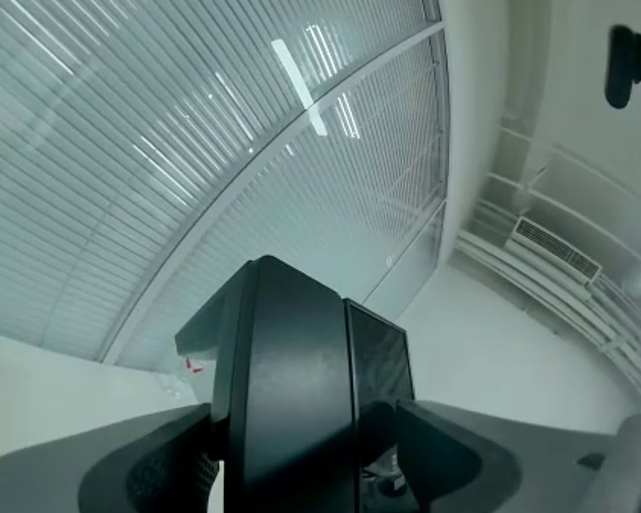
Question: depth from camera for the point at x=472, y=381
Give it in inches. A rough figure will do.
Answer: 72in.

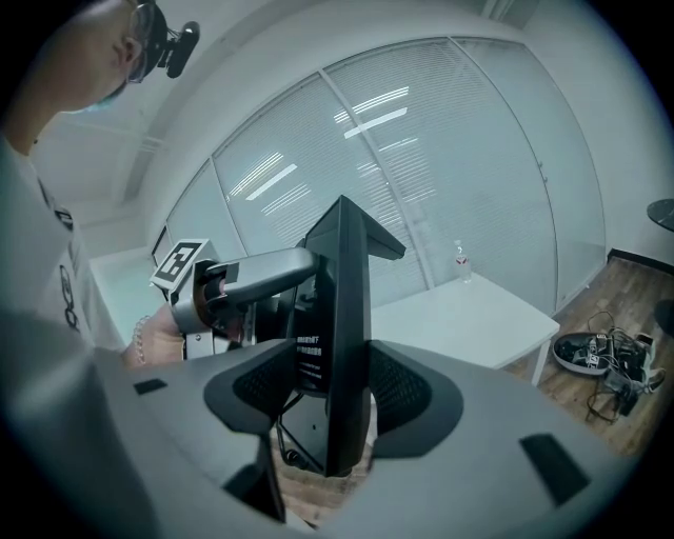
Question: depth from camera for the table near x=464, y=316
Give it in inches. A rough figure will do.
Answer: 21in.

